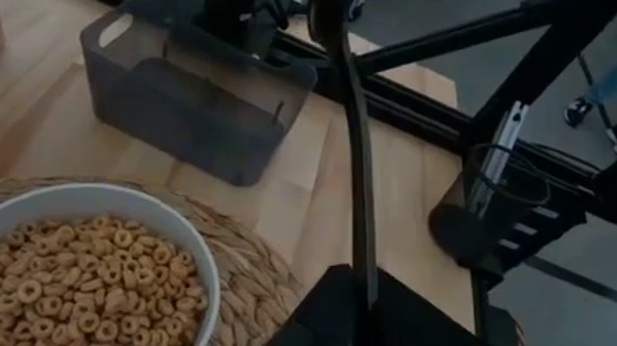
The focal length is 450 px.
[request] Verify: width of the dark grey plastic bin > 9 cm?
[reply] yes
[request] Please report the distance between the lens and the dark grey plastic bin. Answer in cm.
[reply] around 51.2 cm
